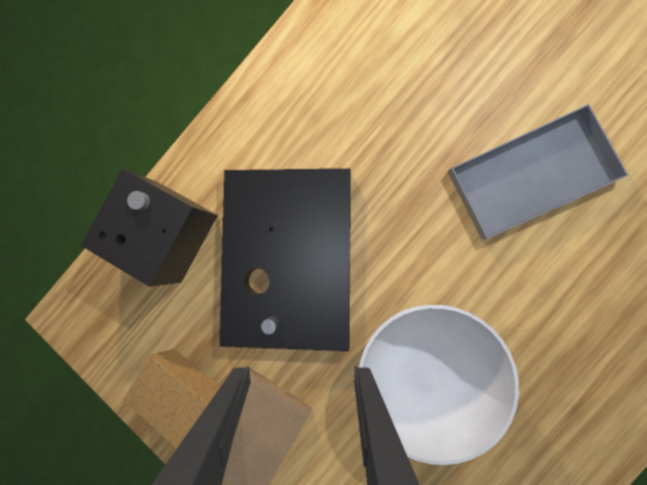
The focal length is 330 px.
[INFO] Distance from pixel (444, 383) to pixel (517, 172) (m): 0.233
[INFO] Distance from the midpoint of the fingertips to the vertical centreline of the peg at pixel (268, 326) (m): 0.070
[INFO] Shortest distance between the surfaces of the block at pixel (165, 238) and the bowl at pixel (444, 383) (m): 0.206
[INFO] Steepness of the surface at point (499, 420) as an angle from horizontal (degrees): 80
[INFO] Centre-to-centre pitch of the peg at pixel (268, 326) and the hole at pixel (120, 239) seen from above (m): 0.166
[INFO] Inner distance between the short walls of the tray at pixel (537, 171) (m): 0.145
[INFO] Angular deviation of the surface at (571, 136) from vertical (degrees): 90
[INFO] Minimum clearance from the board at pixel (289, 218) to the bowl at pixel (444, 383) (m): 0.020
